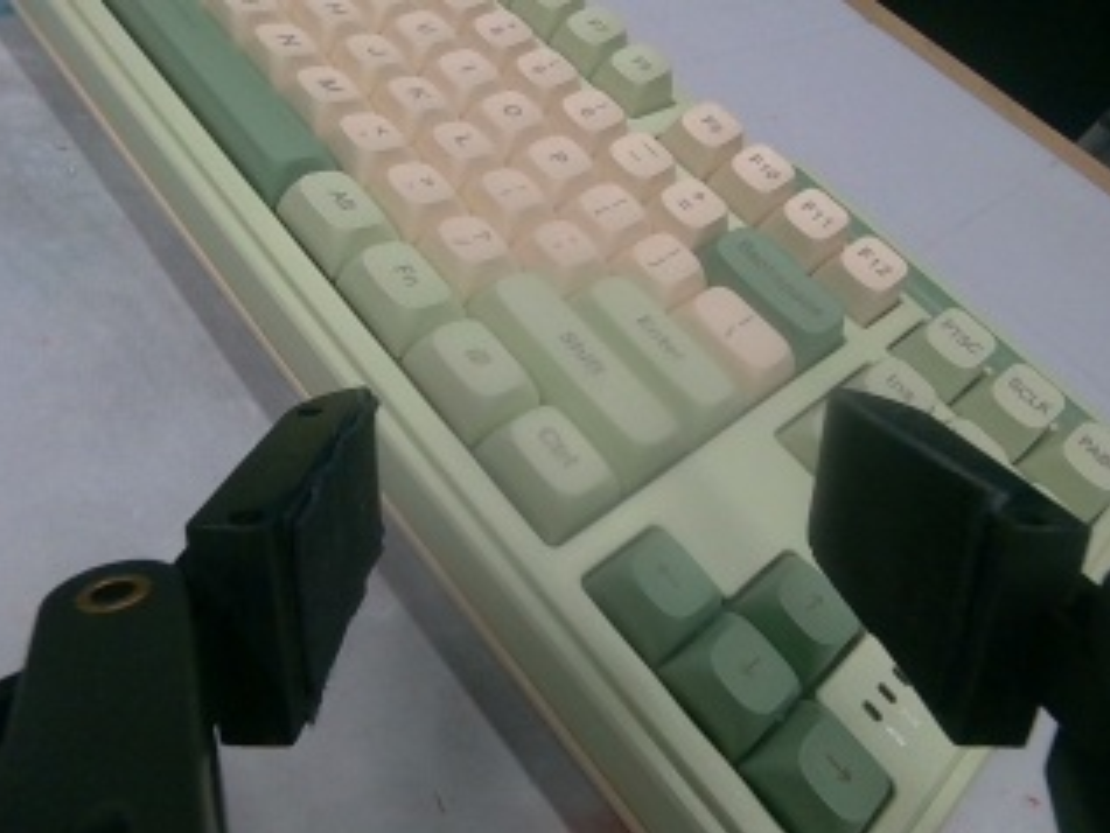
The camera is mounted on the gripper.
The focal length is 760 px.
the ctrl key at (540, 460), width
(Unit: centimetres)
1.7

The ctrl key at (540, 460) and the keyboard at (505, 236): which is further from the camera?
keyboard

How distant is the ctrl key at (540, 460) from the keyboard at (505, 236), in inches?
2.4

